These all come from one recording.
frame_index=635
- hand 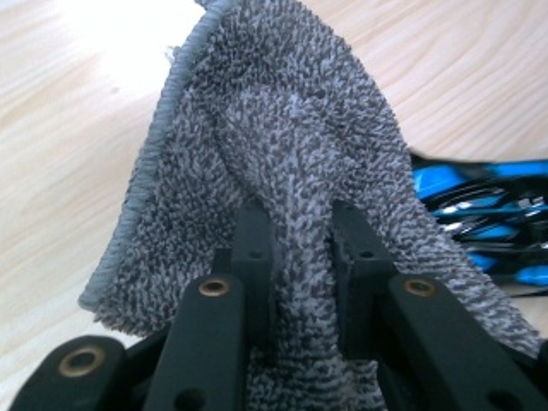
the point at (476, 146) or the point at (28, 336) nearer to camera The point at (28, 336).
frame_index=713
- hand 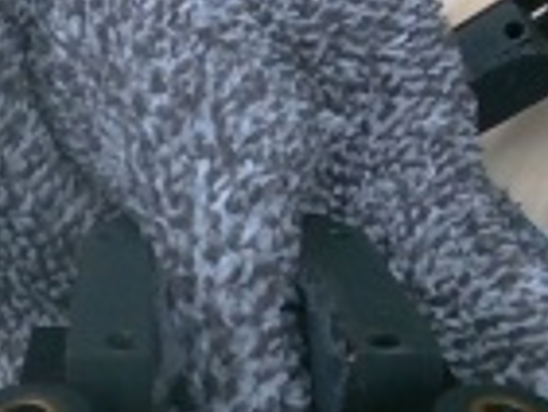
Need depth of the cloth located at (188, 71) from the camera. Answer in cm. 9.0 centimeters.
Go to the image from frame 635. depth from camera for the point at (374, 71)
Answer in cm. 24.1 centimeters.
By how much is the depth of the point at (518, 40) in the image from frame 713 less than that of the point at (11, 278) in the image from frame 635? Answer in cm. 3.7 centimeters.
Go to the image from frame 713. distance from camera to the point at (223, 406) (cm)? 8.0 centimeters.
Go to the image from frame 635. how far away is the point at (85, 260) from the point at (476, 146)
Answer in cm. 22.5 centimeters.
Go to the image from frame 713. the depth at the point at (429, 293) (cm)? 9.7 centimeters.
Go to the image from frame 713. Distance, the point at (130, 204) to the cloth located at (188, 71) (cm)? 1.6 centimeters.
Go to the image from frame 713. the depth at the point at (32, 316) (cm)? 9.8 centimeters.
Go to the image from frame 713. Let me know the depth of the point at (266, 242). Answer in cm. 8.5 centimeters.
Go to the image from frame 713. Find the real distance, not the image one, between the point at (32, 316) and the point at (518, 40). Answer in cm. 8.7 centimeters.
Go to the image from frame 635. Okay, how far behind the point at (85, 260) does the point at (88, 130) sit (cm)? 3.1 centimeters.
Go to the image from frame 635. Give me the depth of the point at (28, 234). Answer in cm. 18.5 centimeters.
